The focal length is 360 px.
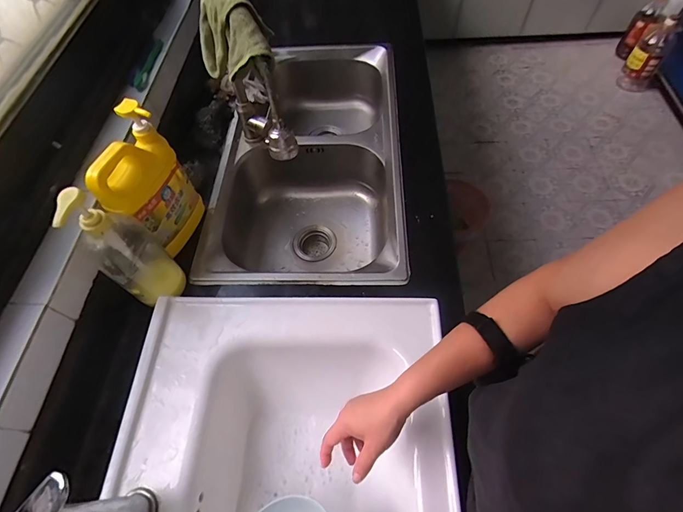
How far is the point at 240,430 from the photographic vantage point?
0.612 meters

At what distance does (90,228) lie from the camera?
1.609 feet

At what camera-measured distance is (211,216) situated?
758mm

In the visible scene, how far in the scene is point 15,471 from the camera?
0.444 m

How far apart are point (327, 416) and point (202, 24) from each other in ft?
2.282

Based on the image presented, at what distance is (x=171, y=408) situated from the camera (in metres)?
0.546

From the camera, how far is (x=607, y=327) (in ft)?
0.755

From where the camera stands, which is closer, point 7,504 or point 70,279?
point 7,504

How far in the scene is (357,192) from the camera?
0.971 metres

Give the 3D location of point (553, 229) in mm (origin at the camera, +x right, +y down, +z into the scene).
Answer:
(983, -124, 1687)

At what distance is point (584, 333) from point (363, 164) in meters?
0.728

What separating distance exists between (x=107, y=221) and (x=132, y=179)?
0.092 metres

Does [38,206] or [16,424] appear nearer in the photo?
[16,424]

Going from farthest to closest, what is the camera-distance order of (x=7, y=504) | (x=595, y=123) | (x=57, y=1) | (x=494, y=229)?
(x=595, y=123)
(x=494, y=229)
(x=57, y=1)
(x=7, y=504)

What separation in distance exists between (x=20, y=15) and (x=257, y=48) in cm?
50.5

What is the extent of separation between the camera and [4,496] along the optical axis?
0.429 m

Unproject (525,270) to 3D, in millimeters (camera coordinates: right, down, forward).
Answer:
(815, 64, 1611)

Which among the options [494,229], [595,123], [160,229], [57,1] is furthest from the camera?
[595,123]

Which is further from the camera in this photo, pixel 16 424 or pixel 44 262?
pixel 44 262

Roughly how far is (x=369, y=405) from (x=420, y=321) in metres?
0.212

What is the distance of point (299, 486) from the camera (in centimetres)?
58.2

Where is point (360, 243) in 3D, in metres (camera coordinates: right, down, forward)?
(0.049, -0.032, 0.931)
